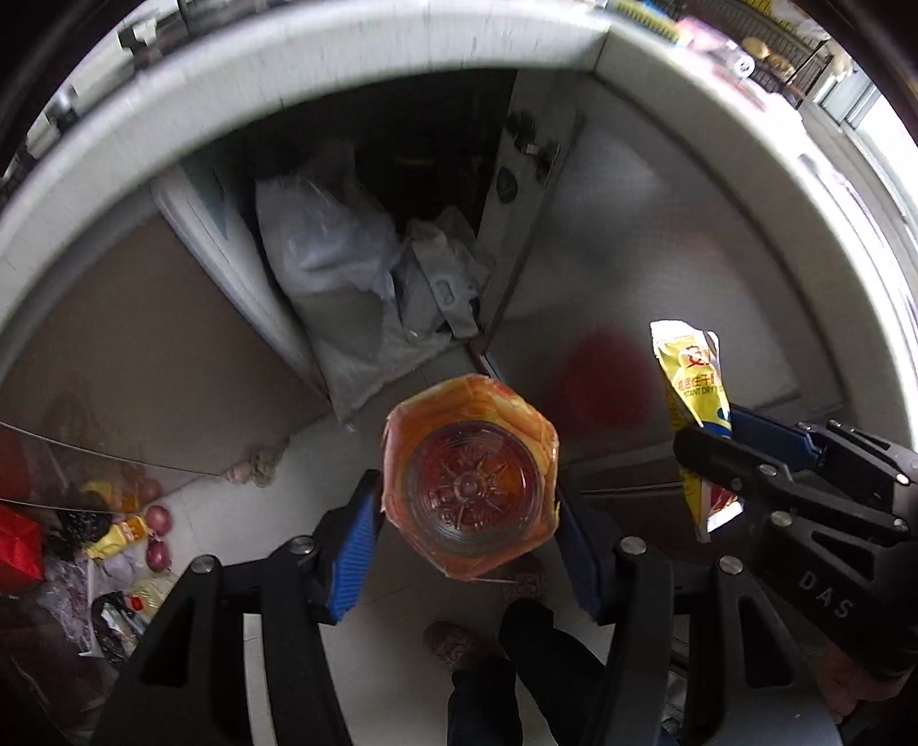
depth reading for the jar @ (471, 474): 8.9 cm
